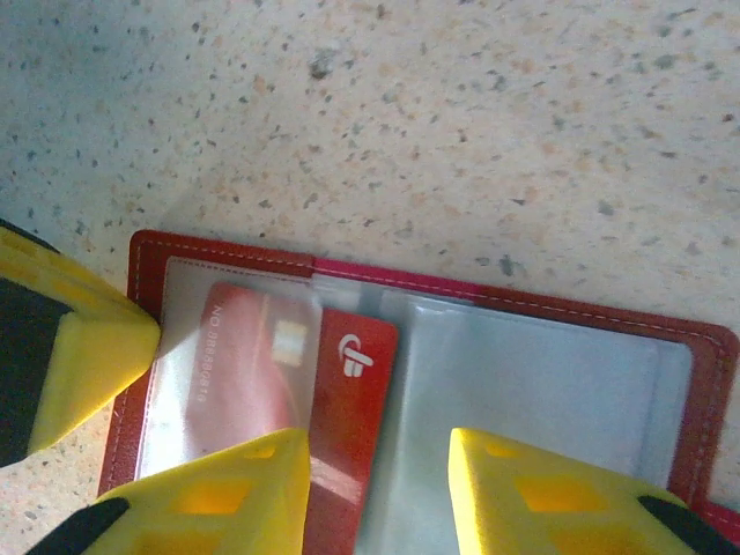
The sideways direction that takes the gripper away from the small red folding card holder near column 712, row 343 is left.
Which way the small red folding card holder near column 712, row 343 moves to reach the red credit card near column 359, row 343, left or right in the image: left.
